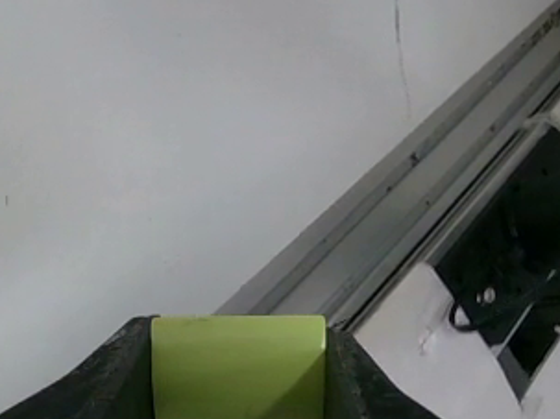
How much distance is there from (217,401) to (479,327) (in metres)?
0.380

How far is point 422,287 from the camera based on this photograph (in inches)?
18.33

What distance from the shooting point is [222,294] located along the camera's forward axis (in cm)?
39.4

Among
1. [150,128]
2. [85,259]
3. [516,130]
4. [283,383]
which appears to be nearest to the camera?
[283,383]

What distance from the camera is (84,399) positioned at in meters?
0.098

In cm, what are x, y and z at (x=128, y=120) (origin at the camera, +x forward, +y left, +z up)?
(39.4, 8.2, 4.7)

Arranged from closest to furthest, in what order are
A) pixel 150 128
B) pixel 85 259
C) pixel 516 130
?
pixel 85 259 → pixel 150 128 → pixel 516 130

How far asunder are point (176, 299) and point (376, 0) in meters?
0.277

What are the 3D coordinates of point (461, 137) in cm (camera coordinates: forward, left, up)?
(56.3, -13.9, 5.5)

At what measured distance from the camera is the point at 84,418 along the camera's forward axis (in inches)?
3.57

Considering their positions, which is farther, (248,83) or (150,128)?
(248,83)

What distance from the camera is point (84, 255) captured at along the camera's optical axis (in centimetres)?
35.8

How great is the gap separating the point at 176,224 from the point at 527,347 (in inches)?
11.04

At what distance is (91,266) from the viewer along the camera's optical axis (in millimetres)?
359

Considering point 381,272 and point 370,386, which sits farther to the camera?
point 381,272

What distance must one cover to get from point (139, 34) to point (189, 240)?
12.1 centimetres

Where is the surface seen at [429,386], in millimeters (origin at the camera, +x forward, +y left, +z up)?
(445, -93, -110)

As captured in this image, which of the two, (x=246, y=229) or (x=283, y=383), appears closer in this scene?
(x=283, y=383)

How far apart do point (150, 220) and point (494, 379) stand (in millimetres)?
256

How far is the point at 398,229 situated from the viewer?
0.495 m

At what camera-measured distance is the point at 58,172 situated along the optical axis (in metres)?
0.364

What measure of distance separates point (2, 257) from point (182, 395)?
0.775 feet

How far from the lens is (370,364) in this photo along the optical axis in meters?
0.118
